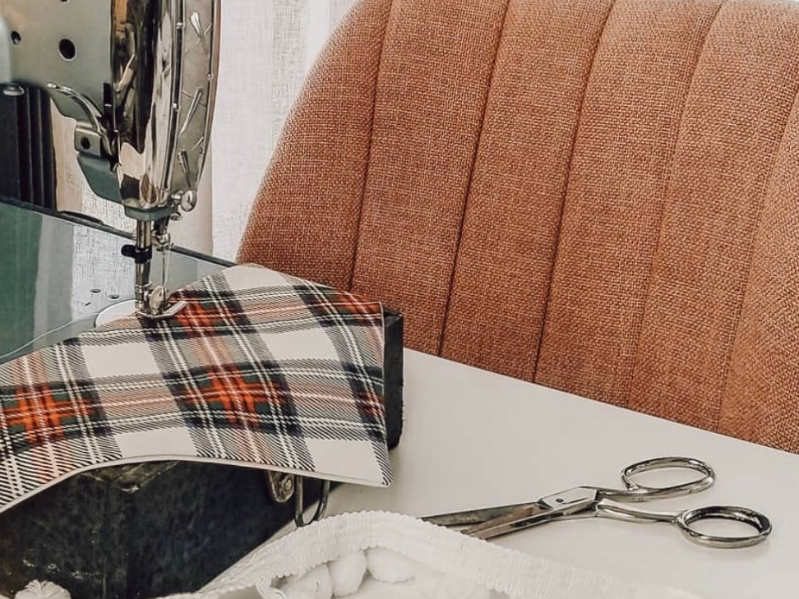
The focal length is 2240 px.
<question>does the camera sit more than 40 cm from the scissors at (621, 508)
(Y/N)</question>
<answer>Y</answer>
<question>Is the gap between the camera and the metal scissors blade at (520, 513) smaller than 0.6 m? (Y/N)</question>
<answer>N</answer>
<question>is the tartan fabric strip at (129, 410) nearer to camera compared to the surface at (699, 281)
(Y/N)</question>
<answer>Y</answer>
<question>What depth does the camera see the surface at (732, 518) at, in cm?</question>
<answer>It's 101.4 cm away.</answer>
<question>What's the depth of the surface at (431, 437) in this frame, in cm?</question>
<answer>Somewhere near 109.3 cm.</answer>
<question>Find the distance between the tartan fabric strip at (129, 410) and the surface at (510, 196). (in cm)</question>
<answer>My estimate is 42.0 cm.</answer>
